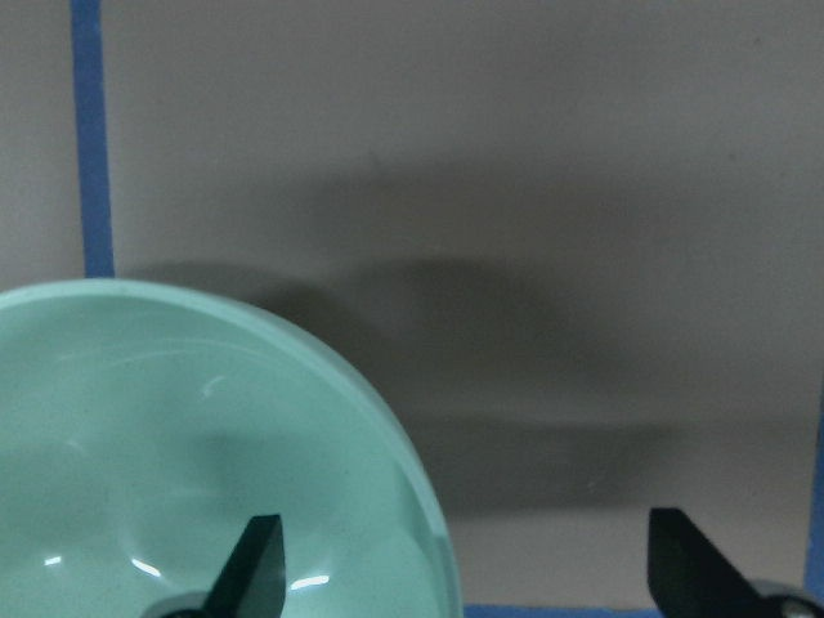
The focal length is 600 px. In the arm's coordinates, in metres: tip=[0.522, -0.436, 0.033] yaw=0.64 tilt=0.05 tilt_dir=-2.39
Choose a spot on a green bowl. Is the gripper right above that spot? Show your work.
Green bowl: pixel (170, 415)
Spot straight below the gripper: (459, 474)
Gap right in the image ~ -0.089 m
Gap up in the image ~ 0.024 m
Image right, in the arm's axes = (cos(yaw), sin(yaw)) = (cos(0.64), sin(0.64)) = (0.802, 0.597)
Image up, in the arm's axes = (-sin(yaw), cos(yaw)) = (-0.597, 0.802)
Move = gap right * image right + gap up * image up = -0.089 * (0.802, 0.597) + 0.024 * (-0.597, 0.802) = (-0.086, -0.034) m
New position = tip + move = (0.522, -0.436) + (-0.086, -0.034) = (0.436, -0.470) m
Length of the move = sqrt((-0.086)**2 + (-0.034)**2) = 0.092 m
Lined up (within 0.02 m)? 0.092 >= 0.02, so no
